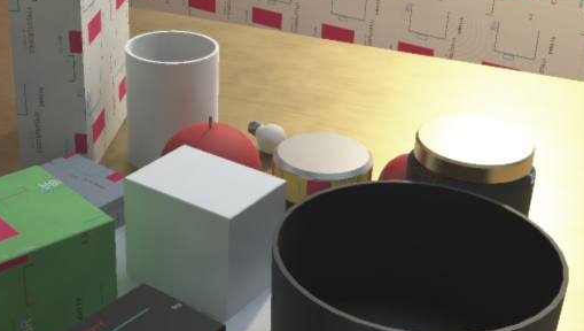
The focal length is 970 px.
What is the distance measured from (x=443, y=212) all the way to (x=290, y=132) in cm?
30.7

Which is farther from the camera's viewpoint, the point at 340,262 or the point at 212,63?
the point at 212,63

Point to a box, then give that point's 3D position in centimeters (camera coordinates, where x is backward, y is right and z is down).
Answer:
(68, 17), at (-76.4, -17.9, -11.8)

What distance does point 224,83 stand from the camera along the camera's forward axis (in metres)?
1.037

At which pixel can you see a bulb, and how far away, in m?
[266, 136], 0.876 m

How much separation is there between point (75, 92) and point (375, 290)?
0.301 metres

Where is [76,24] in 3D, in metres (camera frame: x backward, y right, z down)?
(-0.766, -0.172, -0.113)

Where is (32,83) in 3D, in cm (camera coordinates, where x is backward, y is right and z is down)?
(-79.3, -21.5, -6.8)

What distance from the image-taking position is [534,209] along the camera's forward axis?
32.45 inches

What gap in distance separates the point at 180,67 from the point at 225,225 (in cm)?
21.8

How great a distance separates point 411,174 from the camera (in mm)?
676

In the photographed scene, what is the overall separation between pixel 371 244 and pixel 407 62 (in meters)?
0.488

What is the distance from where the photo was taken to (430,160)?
0.657 meters

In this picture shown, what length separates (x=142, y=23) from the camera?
119.7cm

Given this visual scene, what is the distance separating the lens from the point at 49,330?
23.38 inches

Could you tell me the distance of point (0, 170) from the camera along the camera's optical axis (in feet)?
2.742

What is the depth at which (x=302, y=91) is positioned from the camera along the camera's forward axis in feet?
3.370
